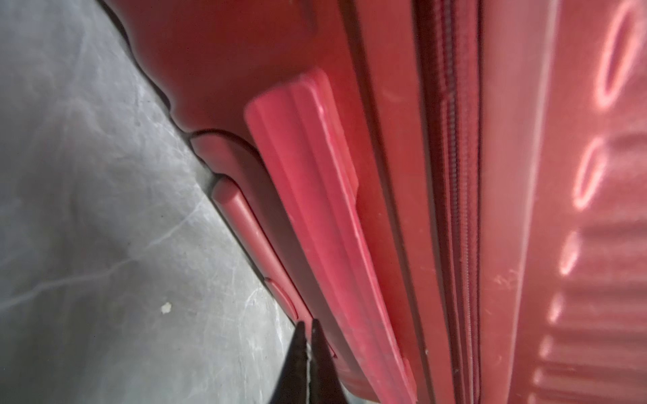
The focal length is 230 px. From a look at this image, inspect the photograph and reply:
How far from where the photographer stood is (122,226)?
0.096 metres

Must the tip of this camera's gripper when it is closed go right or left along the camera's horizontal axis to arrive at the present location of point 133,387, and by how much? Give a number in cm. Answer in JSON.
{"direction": "left", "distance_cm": 7.3}

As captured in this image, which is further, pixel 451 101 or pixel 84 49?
pixel 84 49

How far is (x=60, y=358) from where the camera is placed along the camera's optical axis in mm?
75

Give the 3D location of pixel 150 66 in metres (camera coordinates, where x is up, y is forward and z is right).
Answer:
(0.057, 0.099, -0.072)

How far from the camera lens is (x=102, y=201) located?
0.298ft

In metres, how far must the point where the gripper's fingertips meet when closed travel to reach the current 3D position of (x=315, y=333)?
0.014

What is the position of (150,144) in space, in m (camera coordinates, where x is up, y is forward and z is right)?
(0.028, 0.110, -0.080)

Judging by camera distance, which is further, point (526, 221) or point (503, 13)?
point (526, 221)

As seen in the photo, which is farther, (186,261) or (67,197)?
(186,261)

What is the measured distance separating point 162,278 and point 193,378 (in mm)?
52

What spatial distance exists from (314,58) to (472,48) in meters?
0.042

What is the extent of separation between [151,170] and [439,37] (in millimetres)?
125

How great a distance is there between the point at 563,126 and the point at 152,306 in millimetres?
160

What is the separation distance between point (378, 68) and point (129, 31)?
0.106m

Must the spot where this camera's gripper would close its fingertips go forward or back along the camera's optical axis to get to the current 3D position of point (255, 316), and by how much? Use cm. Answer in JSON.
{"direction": "forward", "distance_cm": 6.4}

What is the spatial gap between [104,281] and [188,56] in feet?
0.293

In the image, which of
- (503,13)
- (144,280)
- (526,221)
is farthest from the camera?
(144,280)

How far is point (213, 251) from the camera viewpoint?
13.4cm

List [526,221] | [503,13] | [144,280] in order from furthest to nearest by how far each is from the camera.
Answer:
[144,280]
[526,221]
[503,13]

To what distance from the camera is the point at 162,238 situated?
110 millimetres

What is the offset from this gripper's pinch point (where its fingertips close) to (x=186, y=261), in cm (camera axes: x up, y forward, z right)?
(2.3, 2.5, -6.6)

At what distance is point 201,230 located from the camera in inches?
5.09

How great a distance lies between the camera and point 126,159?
10.1 centimetres

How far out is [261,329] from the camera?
161 millimetres

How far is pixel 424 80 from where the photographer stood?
62 millimetres

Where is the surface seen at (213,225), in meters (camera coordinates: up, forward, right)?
(-0.012, 0.137, -0.060)
